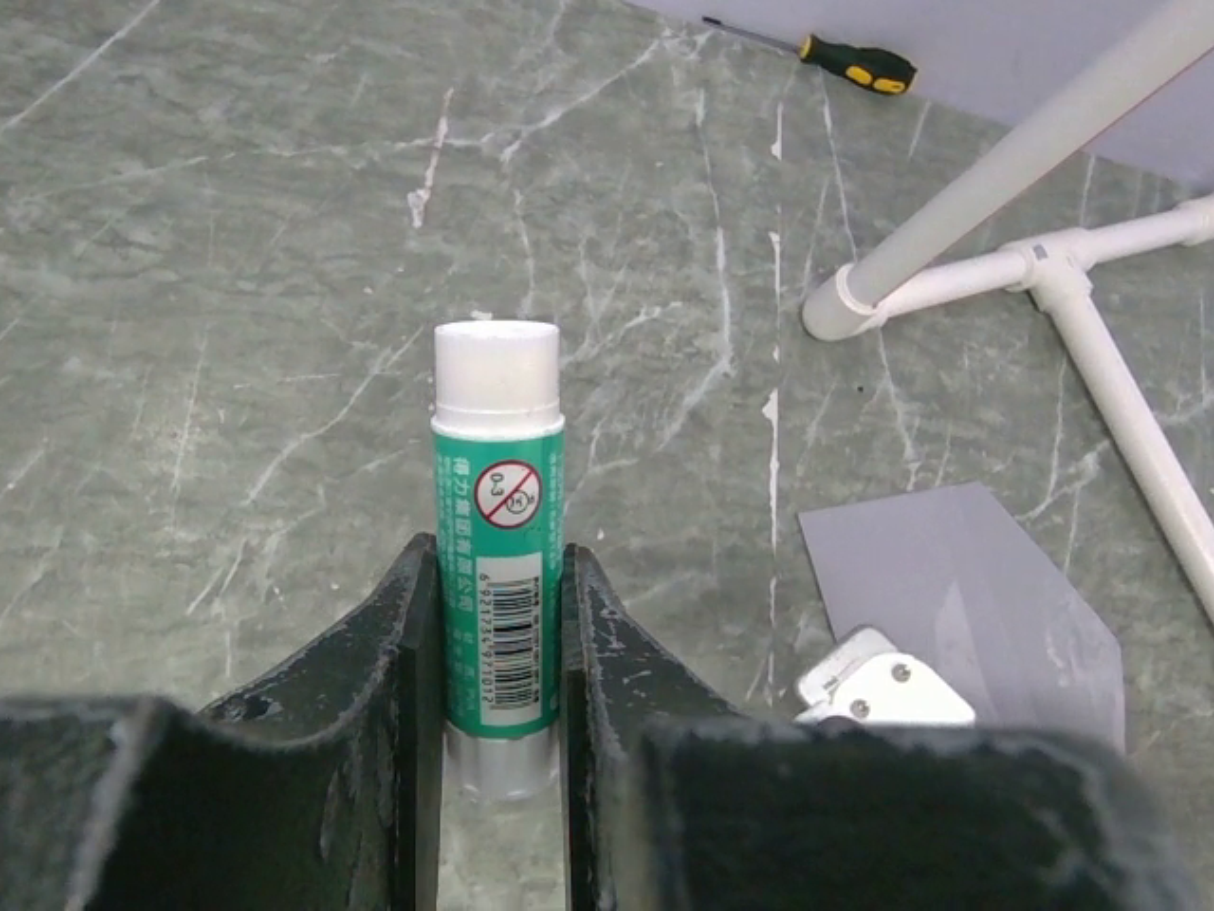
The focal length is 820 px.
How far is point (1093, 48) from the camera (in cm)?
56.1
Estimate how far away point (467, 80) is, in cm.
50.8
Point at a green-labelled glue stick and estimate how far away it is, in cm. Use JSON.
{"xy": [499, 477], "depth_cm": 11.7}
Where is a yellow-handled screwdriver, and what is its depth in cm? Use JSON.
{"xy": [856, 65], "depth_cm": 58.1}
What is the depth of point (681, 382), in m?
0.476
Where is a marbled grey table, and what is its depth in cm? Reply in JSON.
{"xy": [90, 285], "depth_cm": 40.6}
